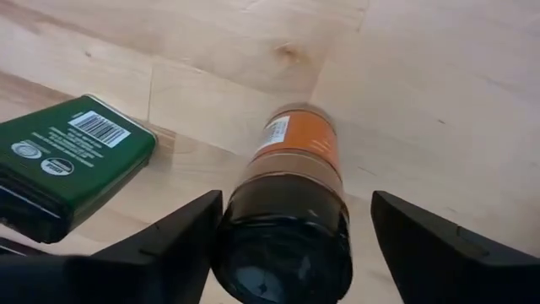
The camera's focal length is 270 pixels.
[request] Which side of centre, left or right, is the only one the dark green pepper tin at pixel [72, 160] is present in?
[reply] left
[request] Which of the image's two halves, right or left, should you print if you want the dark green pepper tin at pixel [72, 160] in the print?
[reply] left
